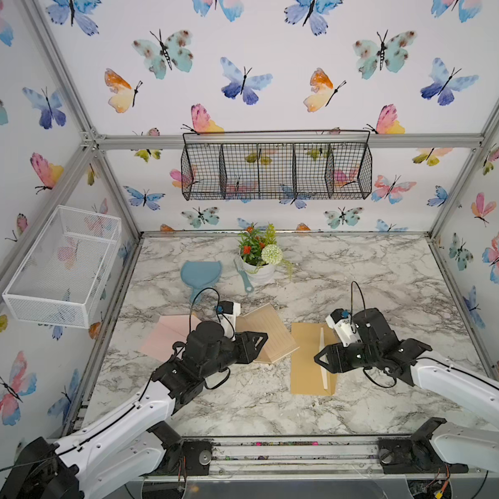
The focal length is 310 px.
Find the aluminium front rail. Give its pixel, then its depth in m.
(348, 456), 0.767 m
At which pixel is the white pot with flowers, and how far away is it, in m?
(259, 253), 0.973 m
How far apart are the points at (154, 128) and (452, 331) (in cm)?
110.6
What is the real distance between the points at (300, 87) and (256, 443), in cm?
94.9
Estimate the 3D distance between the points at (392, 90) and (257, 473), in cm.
105.1
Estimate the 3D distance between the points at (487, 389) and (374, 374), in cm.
42.1
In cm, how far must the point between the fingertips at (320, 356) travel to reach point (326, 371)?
8.6
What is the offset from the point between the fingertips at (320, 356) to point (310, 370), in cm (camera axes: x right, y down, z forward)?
-1.8, 5.7, 6.3
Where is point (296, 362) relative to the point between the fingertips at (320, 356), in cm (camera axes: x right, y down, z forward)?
-5.7, 3.9, 8.0
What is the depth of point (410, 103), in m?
0.900
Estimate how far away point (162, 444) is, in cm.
63.6
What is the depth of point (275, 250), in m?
0.947
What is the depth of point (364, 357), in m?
0.705
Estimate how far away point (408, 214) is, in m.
1.192
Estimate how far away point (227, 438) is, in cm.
79.3
